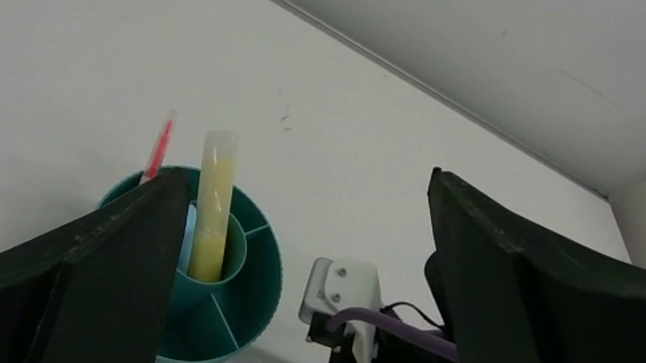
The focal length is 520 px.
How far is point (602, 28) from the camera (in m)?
0.872
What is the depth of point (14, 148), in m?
0.439
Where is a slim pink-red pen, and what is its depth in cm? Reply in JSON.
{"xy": [162, 147], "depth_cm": 38.9}
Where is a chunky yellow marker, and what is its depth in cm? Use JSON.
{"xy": [215, 206], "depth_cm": 35.9}
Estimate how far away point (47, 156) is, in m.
0.452
